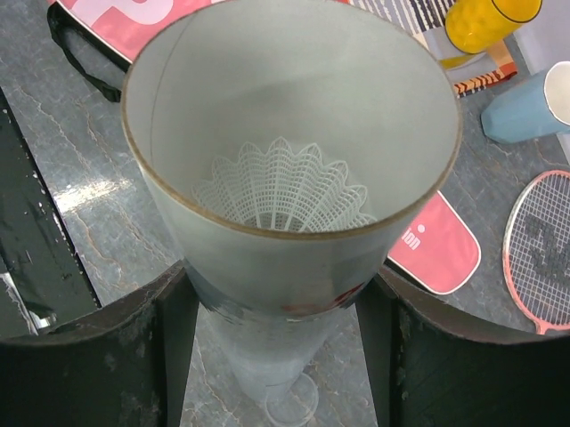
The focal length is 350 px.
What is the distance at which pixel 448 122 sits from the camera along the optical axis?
7.3cm

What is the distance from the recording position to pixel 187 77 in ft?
0.306

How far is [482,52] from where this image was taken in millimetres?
525

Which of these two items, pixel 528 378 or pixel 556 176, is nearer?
pixel 528 378

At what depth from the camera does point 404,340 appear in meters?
0.087

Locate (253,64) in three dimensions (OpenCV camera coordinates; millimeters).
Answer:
(-9, -43, 100)

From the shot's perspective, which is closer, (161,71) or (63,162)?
(161,71)

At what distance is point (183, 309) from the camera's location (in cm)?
11.4

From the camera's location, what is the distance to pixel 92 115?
1.279 feet

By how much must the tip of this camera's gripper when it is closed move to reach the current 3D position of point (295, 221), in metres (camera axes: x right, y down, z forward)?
(0.007, -0.018, 0.002)

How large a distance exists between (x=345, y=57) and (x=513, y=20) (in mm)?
494

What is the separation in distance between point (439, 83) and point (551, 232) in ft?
1.942

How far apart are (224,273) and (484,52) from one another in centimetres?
61.3

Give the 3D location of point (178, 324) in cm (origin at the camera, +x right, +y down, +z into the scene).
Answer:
(-3.3, 3.5, 11.0)

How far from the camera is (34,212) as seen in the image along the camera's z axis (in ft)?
1.204

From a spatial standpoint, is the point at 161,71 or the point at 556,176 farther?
the point at 556,176

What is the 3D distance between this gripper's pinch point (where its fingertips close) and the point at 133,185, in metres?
0.302

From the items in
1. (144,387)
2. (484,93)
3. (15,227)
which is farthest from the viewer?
(484,93)

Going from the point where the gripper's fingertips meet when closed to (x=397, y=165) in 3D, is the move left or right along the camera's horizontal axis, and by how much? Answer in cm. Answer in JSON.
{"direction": "right", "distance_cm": 3.3}

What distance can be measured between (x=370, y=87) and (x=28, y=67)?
43.7 cm

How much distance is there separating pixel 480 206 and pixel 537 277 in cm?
13.7

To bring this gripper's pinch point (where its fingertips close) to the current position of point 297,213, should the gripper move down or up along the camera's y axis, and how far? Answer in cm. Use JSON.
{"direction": "up", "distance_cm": 2.1}

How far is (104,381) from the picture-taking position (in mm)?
64

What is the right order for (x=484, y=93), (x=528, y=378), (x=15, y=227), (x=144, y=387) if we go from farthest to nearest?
(x=484, y=93) → (x=15, y=227) → (x=144, y=387) → (x=528, y=378)

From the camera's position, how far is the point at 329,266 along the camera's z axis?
0.065m

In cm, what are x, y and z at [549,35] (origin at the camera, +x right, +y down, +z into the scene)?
(41.8, -28.1, 54.1)

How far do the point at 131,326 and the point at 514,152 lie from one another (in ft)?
2.002
